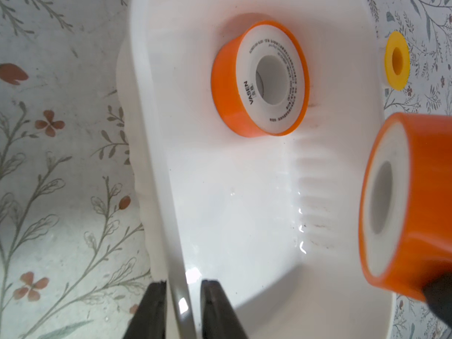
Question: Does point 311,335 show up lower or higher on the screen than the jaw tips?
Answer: In the photo, point 311,335 appears lower than the jaw tips.

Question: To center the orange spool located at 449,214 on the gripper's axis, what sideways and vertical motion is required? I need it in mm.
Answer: Approximately 76 millimetres right and 41 millimetres up.

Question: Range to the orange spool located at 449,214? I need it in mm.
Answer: It's roughly 72 millimetres from the lens.

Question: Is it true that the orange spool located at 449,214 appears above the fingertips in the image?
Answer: Yes.

